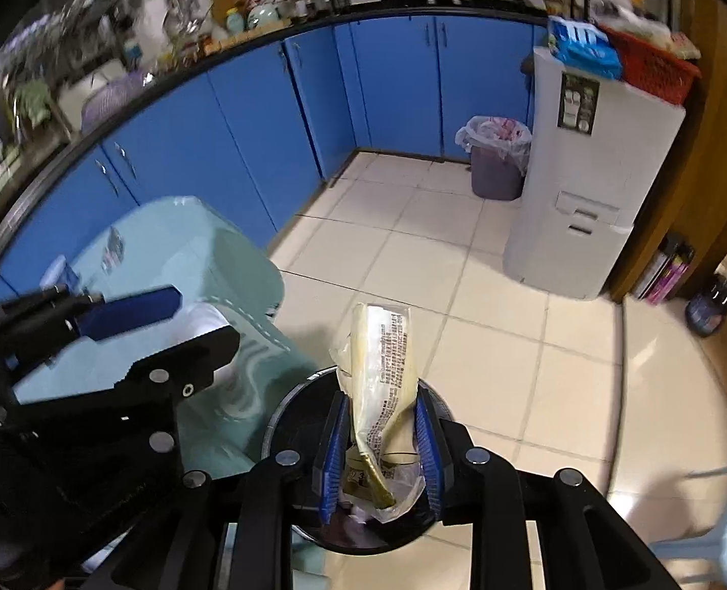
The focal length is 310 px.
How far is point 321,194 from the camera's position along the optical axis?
54.19 inches

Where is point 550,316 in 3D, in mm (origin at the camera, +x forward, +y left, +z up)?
(825, -569, -57)

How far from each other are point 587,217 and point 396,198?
0.80 m

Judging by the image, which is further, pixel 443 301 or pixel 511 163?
pixel 511 163

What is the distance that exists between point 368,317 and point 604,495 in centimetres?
85.7

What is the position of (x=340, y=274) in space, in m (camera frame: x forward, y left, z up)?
(1.059, 0.078, 0.070)

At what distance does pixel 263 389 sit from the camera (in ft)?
1.26

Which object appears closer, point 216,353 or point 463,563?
point 216,353

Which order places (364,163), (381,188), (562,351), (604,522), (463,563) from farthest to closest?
(364,163) → (381,188) → (562,351) → (463,563) → (604,522)

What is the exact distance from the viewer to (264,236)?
1.12 metres

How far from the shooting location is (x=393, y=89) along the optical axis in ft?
3.84

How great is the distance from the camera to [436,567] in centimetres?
49.0

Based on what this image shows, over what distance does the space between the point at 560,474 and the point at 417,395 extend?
5.7 centimetres

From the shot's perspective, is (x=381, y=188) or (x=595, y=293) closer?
(x=595, y=293)

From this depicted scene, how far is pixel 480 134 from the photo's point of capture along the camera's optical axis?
3.262 feet

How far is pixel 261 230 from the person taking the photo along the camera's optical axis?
1092mm

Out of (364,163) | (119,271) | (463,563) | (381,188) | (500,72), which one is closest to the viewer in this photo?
(119,271)

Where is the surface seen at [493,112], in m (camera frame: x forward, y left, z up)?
(1.055, -0.526, 0.779)

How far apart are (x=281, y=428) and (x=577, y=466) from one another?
2.380ft

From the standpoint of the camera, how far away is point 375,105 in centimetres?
128.1

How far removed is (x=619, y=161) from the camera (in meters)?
0.46

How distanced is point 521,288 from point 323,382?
30.80 inches

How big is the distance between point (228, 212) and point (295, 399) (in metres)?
0.78
